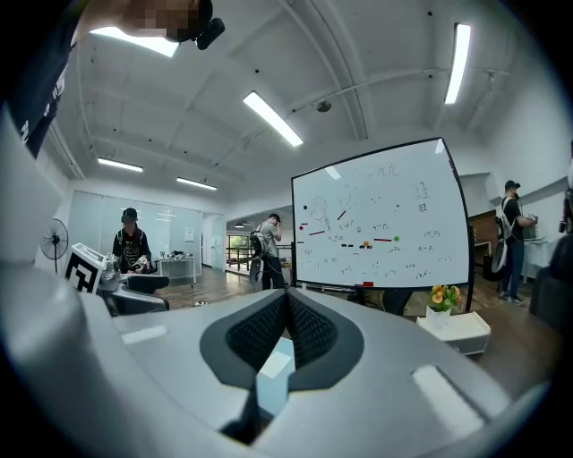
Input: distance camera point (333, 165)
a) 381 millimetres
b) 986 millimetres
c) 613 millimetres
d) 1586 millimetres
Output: b) 986 millimetres
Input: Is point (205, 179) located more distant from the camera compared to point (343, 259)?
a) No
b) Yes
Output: b) Yes
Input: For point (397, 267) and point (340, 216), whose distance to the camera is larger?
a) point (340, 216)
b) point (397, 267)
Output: a) point (340, 216)
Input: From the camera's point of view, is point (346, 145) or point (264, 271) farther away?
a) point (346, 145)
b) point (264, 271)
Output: a) point (346, 145)
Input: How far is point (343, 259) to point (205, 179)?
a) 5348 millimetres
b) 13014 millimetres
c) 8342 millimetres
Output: a) 5348 millimetres
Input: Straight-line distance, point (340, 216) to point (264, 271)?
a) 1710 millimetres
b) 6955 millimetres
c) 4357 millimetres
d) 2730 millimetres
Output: a) 1710 millimetres
